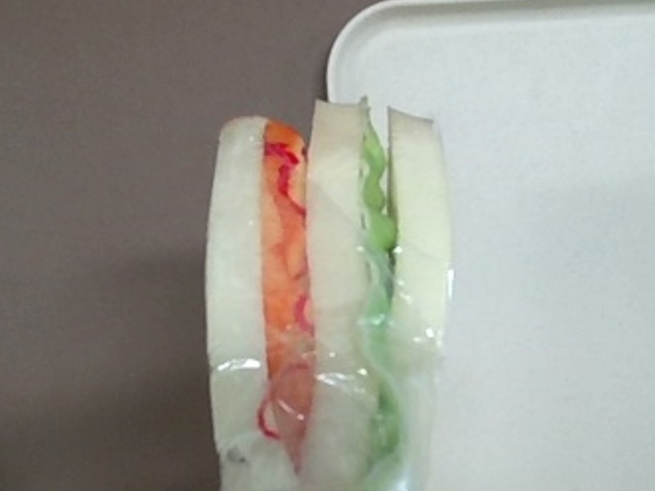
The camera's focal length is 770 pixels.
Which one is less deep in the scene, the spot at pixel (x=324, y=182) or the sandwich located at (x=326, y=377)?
sandwich located at (x=326, y=377)

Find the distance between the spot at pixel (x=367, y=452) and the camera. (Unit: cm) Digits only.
12

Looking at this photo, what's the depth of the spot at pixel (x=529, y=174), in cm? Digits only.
34

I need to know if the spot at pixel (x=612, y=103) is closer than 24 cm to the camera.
no

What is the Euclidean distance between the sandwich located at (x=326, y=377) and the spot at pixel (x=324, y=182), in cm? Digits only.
4

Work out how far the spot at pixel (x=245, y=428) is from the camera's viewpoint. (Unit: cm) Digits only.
12

